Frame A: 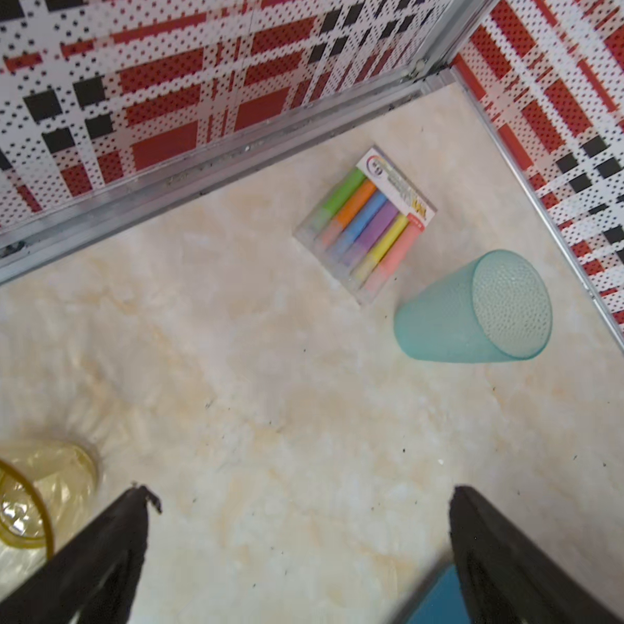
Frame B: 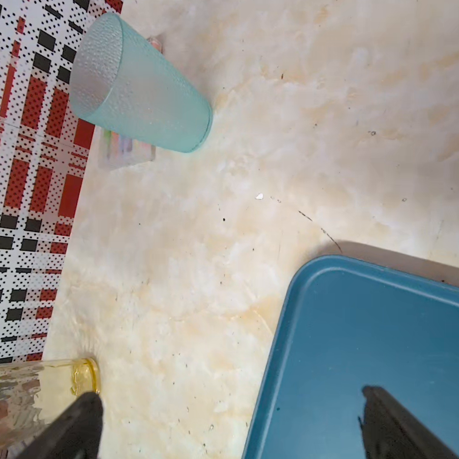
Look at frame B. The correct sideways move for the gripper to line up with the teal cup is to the left.
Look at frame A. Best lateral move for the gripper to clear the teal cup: left.
